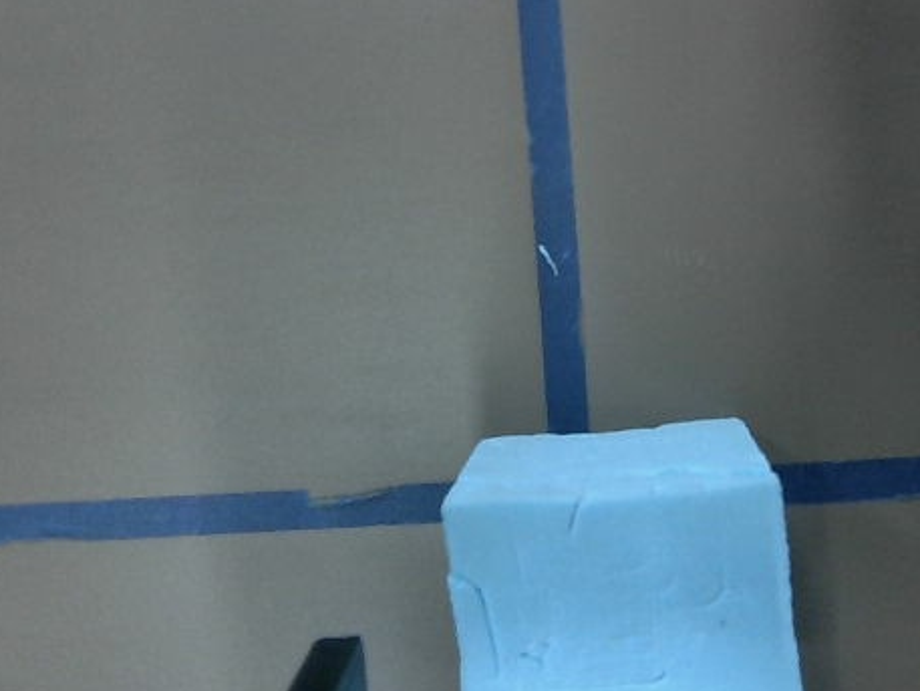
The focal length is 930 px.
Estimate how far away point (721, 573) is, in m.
0.161
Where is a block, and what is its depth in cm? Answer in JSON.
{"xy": [621, 557], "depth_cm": 16.2}
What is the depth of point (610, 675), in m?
0.163
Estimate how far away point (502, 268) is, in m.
0.220
